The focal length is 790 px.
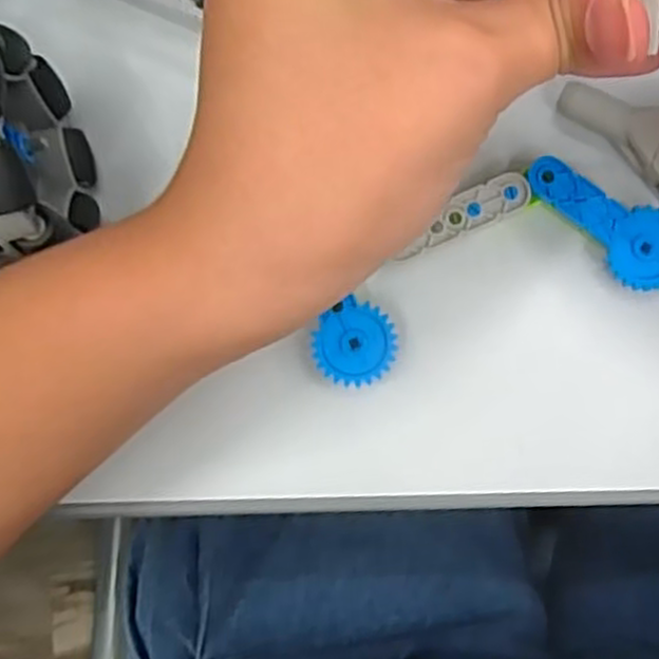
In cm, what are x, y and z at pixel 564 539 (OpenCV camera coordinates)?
(16.0, 14.0, 51.2)

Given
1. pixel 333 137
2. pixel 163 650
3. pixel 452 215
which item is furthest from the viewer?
pixel 163 650

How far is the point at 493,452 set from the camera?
0.837 feet

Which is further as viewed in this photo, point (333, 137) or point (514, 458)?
point (514, 458)

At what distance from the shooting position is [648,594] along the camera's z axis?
415mm

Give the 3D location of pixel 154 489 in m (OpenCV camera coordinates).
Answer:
(-0.050, 0.048, 0.256)

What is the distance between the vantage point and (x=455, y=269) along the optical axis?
0.253m

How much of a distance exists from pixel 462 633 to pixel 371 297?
22.0cm

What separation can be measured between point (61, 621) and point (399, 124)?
881mm

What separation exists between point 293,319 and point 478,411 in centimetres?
11.1

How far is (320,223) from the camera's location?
0.502ft

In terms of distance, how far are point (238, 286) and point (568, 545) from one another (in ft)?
1.357

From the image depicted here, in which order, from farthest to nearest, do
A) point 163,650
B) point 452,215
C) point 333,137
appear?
point 163,650, point 452,215, point 333,137

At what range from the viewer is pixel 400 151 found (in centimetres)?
14.7

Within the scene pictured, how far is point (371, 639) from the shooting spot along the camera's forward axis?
397 mm

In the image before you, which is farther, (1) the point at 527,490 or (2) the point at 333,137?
(1) the point at 527,490

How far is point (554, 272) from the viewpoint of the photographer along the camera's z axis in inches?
9.81

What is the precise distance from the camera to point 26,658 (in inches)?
36.03

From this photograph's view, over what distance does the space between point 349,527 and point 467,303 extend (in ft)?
0.647

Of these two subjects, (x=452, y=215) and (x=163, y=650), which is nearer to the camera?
(x=452, y=215)

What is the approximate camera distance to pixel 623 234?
0.235 metres

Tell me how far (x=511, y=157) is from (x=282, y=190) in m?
0.124

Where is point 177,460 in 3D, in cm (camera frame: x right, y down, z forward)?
(-4.3, 4.0, 25.7)
